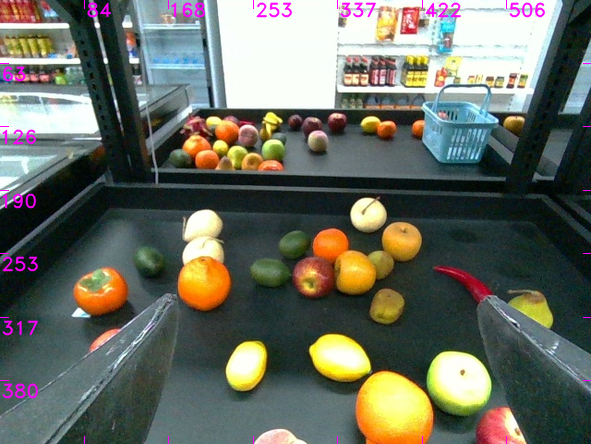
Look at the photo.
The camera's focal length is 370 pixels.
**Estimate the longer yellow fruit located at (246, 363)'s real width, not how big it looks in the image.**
6.1 centimeters.

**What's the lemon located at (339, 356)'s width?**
7.5 centimeters.

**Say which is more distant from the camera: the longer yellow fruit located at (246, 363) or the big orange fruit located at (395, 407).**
The longer yellow fruit.

